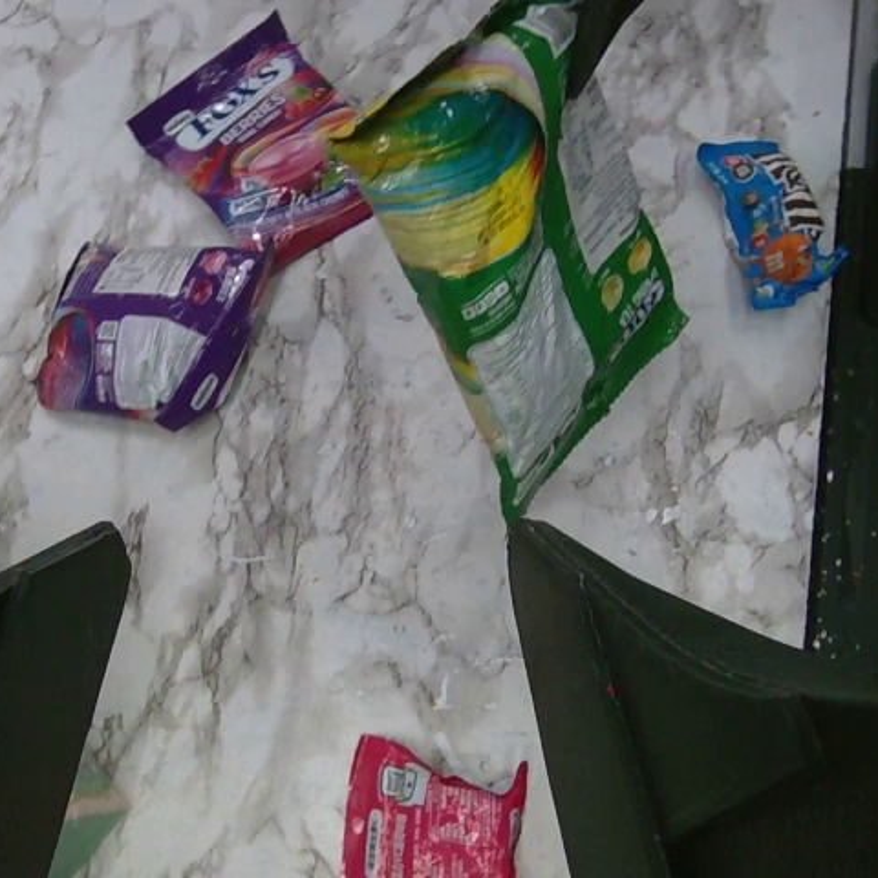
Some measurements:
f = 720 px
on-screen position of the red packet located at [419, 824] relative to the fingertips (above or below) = below
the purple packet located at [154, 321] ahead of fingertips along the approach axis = 25.3 centimetres
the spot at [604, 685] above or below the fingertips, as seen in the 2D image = below
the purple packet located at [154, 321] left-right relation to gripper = left
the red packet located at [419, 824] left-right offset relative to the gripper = right by 4.1 centimetres
